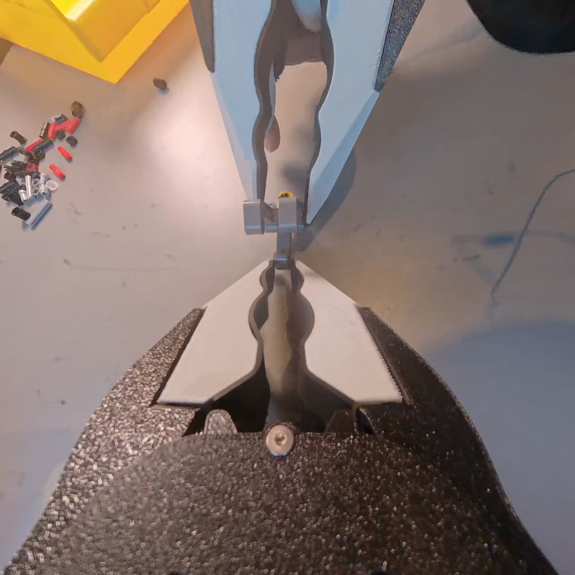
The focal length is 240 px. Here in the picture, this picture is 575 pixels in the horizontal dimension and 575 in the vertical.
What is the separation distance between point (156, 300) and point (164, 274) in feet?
0.061

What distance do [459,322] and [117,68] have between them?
339 mm

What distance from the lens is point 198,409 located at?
0.062 meters

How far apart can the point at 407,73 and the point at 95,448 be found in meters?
0.275

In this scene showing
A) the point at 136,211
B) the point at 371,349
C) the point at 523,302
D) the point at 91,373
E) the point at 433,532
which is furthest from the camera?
the point at 136,211

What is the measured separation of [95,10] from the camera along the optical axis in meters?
0.176

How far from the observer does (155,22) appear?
22.3 cm

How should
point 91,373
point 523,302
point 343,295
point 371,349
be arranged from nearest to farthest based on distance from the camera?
point 371,349 → point 343,295 → point 523,302 → point 91,373

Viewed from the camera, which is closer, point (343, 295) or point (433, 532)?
point (433, 532)

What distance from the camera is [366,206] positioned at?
0.162 metres

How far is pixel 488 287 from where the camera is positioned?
0.139 metres

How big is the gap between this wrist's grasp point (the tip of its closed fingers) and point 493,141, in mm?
162

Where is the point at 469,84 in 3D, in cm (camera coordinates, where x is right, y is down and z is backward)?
(13.3, -14.8, -17.6)

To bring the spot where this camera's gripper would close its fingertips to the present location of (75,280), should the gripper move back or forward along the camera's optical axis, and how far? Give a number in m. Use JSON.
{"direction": "forward", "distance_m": 0.023}

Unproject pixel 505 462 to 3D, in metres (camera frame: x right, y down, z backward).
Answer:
(0.105, 0.085, -0.117)

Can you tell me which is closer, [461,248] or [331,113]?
[331,113]

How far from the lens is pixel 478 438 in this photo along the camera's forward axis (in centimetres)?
5.6

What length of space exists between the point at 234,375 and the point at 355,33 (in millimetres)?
134

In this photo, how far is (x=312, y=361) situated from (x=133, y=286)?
0.151m

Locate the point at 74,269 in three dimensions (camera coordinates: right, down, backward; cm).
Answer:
(-15.7, -1.3, -17.8)

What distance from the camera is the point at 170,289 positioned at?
0.164 m

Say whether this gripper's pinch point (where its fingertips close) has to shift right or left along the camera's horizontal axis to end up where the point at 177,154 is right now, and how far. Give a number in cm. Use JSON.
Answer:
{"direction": "left", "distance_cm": 8.9}

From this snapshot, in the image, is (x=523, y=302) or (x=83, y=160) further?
(x=83, y=160)

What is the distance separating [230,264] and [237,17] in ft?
0.380

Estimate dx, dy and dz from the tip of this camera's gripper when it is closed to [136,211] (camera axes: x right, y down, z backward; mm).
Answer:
(-116, -44, -32)

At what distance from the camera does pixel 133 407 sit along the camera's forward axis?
6.2cm

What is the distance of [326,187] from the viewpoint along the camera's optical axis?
0.412 ft
